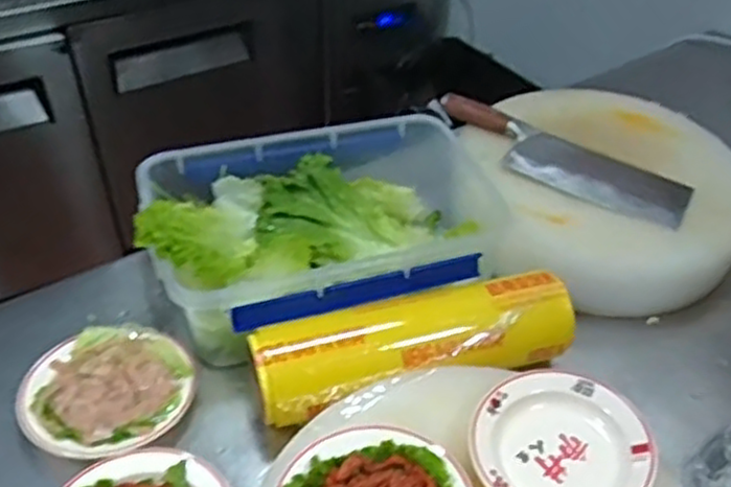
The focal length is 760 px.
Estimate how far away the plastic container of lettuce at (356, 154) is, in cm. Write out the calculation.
Endpoints: (157, 277), (474, 161)
Actual size ≈ 39.9 cm
Apparent size = √((474 - 157)² + (277 - 161)²) = 338 px
Depth = focal length × actual size / apparent size = 760 × 39.9 / 338 = 89.7 cm
